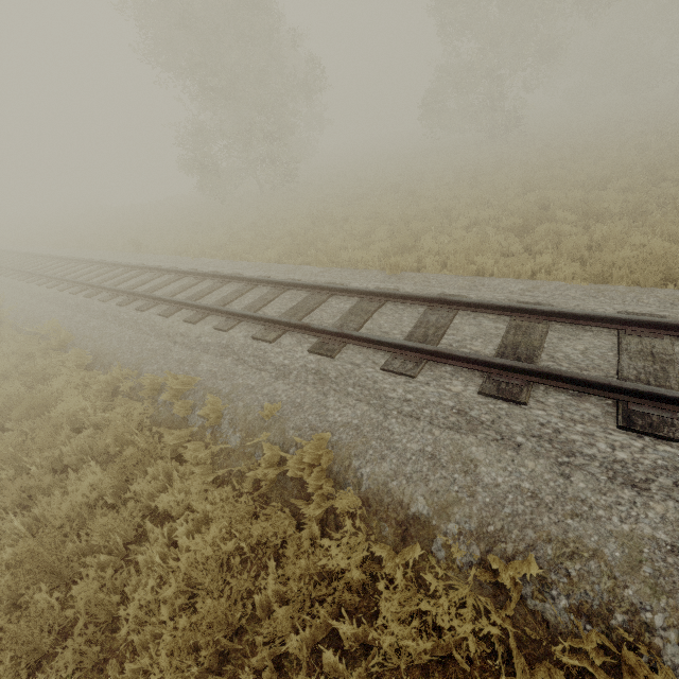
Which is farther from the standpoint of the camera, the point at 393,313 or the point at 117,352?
the point at 117,352

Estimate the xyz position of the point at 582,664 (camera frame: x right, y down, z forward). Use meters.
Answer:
(1.70, 2.27, 2.37)

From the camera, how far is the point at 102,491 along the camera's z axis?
447cm

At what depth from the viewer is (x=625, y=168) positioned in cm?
1247

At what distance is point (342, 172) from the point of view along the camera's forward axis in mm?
26078

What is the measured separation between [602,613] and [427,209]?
526 inches

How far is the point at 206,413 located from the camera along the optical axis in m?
5.14

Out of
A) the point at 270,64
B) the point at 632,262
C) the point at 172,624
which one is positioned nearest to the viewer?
the point at 172,624

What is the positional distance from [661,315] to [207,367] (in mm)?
7206

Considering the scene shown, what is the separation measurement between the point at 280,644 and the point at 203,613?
0.72 metres

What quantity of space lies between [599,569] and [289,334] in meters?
5.13

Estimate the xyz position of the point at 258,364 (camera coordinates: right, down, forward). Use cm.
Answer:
(-141, 43, 592)

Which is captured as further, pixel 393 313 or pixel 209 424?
pixel 393 313

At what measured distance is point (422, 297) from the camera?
6266 millimetres

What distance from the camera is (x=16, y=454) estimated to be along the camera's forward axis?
17.4 ft

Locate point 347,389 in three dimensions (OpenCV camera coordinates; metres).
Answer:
(0.12, 0.73, 4.94)

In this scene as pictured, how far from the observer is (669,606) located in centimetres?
249

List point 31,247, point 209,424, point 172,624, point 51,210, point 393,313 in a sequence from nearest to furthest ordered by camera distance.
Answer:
point 172,624, point 209,424, point 393,313, point 31,247, point 51,210

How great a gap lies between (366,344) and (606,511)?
3.48 m

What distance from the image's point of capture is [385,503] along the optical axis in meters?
3.66

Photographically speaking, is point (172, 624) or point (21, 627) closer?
point (172, 624)

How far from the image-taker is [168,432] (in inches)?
202

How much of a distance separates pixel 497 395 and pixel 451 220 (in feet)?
31.5
